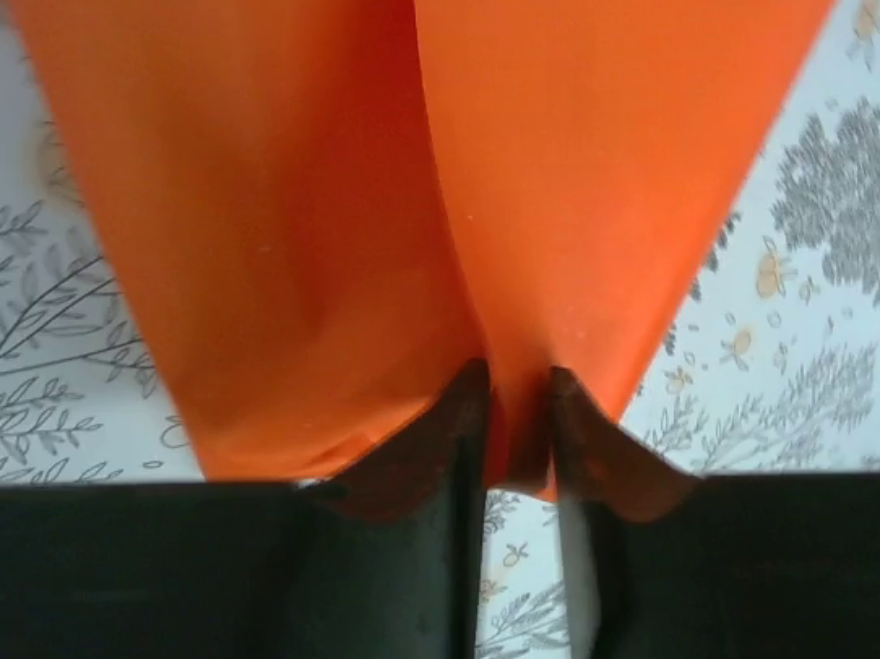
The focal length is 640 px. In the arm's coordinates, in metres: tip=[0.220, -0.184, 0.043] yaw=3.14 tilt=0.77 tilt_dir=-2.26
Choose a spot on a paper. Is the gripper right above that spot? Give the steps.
Paper: pixel (569, 148)
Going straight down, the gripper lands at: (518, 375)
Error right in the image ≈ 0.023 m
Error up in the image ≈ 0.050 m
Image right, in the arm's axes = (cos(yaw), sin(yaw)) = (cos(3.14), sin(3.14)) = (-1.000, 0.002)
Image up, in the arm's axes = (-sin(yaw), cos(yaw)) = (-0.002, -1.000)
Move = error right × image right + error up × image up = 0.023 × (-1.000, 0.002) + 0.050 × (-0.002, -1.000) = (-0.023, -0.050) m
Goal = tip + move = (0.220, -0.184) + (-0.023, -0.050) = (0.197, -0.234) m
Distance to move = √((-0.023)² + (-0.050)²) = 0.055 m
Lined up (within 0.02 m)? 0.055 ≥ 0.02, so no
